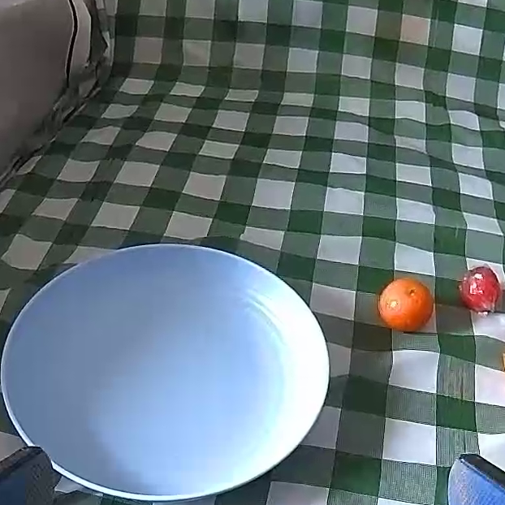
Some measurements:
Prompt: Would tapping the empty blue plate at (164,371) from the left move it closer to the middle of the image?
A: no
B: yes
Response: B

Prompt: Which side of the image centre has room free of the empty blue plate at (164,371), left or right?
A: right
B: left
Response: A

